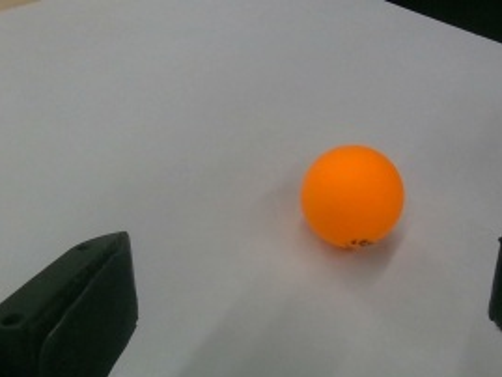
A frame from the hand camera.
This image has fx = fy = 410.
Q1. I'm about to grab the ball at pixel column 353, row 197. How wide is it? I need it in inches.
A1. 1.5 in

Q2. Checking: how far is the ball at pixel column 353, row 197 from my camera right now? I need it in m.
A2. 0.142 m

